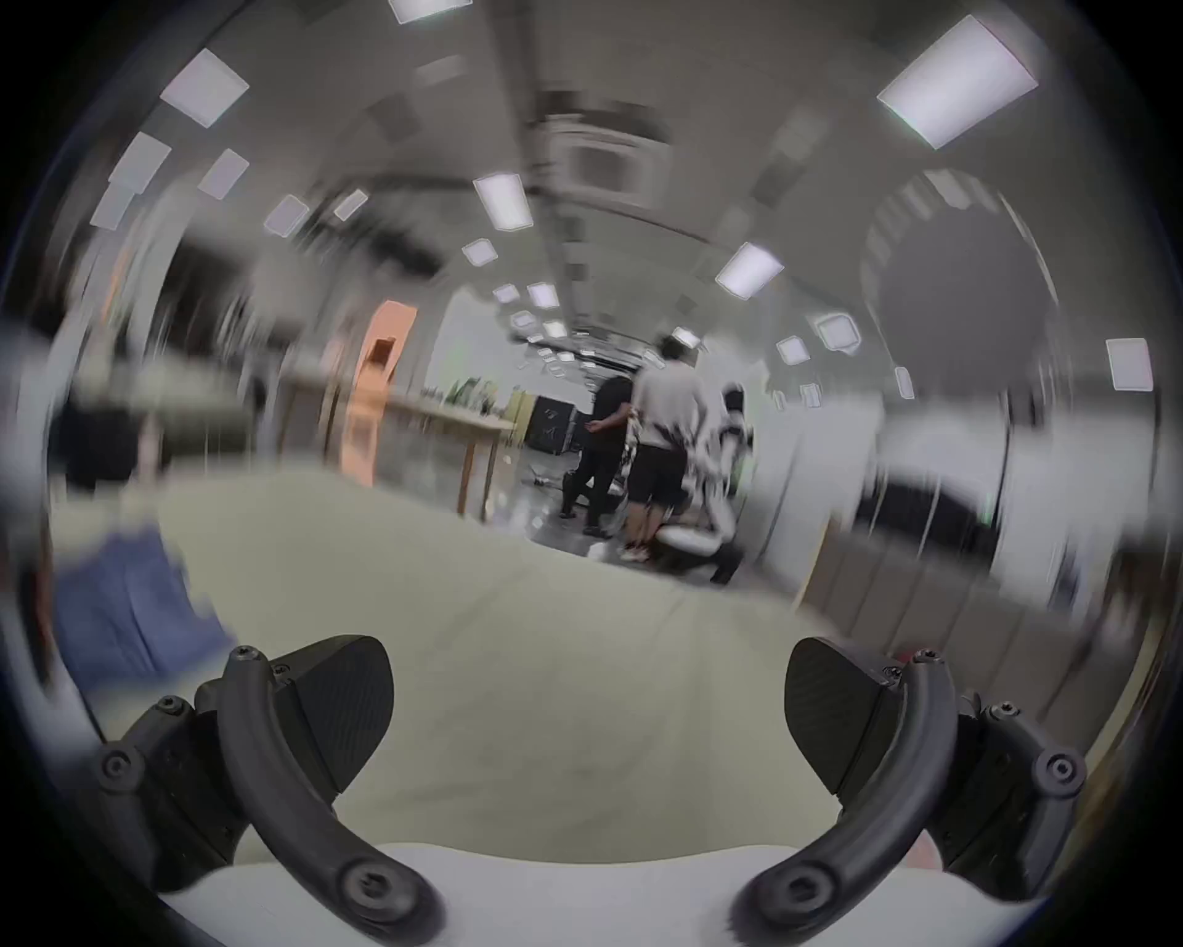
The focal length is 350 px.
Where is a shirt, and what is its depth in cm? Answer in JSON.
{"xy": [667, 396], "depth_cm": 253.9}
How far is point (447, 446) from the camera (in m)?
5.89
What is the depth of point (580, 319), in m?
8.47
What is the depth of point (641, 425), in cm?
266.0
